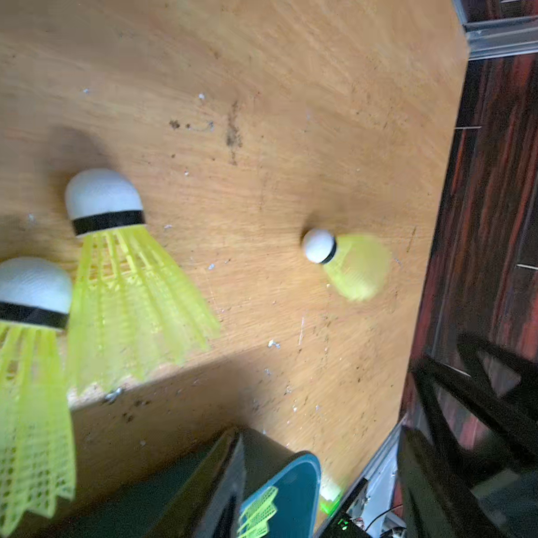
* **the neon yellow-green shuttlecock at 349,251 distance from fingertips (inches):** 9.7
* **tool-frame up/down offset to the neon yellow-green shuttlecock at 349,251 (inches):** down by 1.7
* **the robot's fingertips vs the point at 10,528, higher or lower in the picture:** higher
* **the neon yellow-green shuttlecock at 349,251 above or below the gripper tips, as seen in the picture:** above
